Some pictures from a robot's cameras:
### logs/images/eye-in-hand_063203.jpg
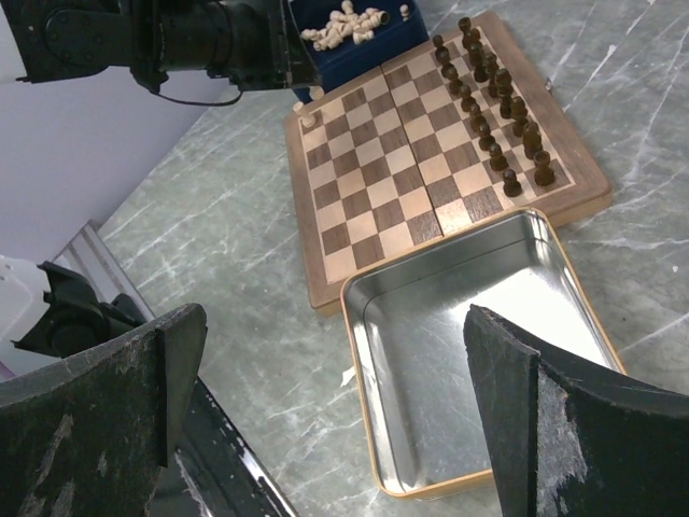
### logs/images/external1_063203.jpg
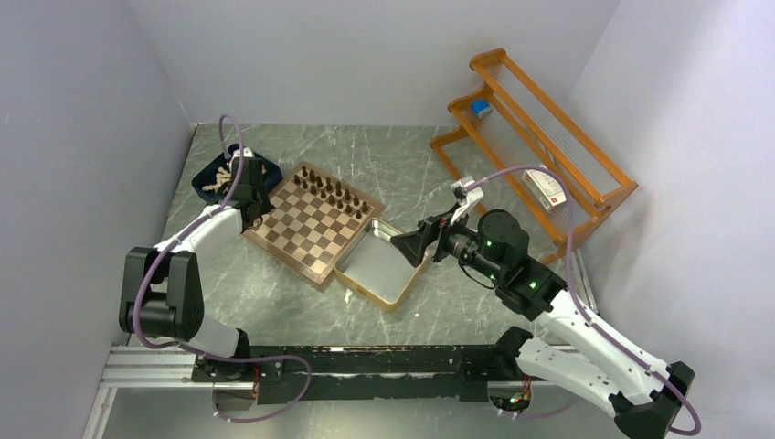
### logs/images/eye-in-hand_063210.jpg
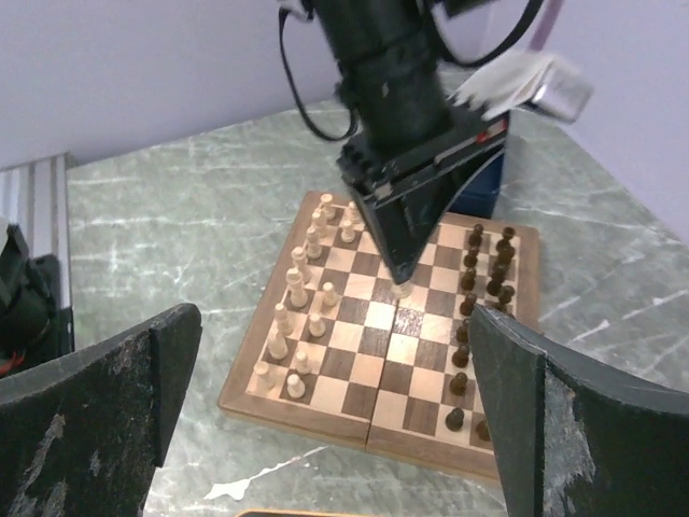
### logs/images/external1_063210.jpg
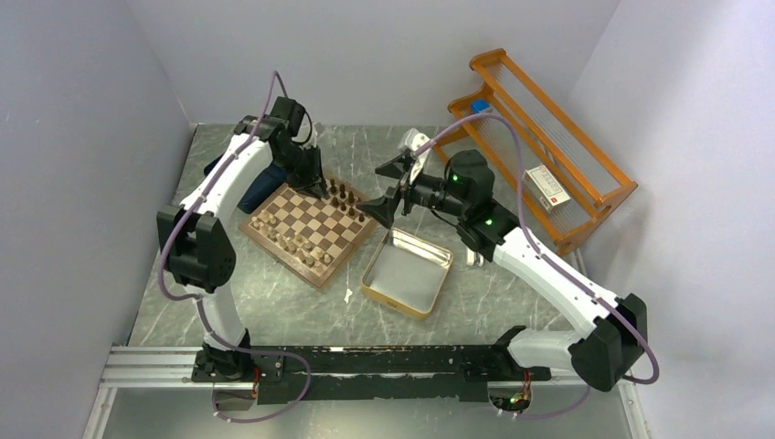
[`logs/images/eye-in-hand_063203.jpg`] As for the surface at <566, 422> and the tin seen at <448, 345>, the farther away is the tin seen at <448, 345>.
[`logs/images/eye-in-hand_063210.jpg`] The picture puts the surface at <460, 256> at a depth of 52.5 cm.
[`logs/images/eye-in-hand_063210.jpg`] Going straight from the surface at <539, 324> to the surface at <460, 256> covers 11.2 cm.
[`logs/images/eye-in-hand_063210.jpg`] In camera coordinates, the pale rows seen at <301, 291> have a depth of 48.3 cm.
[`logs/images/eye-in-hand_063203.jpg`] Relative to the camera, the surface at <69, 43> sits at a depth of 32.3 cm.
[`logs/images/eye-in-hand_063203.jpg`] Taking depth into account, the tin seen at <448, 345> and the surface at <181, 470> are 29.0 cm apart.
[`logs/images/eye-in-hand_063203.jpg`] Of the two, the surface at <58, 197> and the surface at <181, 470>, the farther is the surface at <58, 197>.
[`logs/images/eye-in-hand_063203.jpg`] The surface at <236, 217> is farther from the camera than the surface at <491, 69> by 15.0 cm.
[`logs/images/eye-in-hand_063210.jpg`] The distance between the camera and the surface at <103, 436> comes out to 9.3 cm.
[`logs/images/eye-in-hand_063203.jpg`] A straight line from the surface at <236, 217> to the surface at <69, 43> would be 30.0 cm long.
